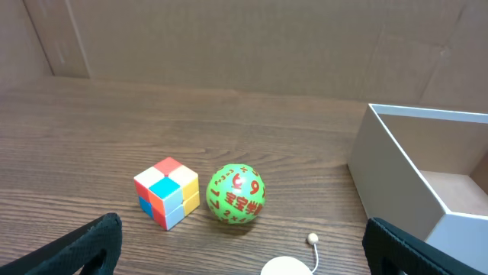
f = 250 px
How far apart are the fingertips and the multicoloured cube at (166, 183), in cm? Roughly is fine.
roughly 18 cm
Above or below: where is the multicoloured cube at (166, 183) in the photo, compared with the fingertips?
above
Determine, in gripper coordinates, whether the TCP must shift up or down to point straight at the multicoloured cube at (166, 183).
down
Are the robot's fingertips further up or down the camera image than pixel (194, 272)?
up
